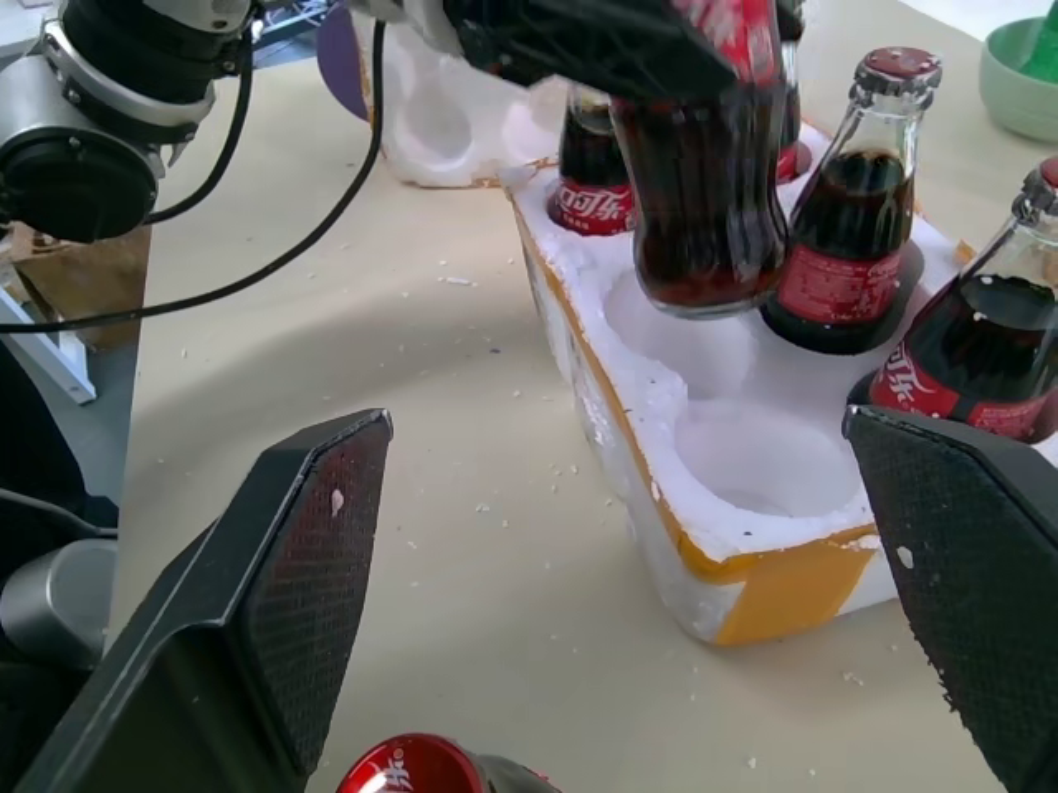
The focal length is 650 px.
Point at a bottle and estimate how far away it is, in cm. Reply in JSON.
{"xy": [832, 304], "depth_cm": 27.5}
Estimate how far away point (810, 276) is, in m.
0.27
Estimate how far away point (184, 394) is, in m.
0.42
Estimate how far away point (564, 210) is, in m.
0.33
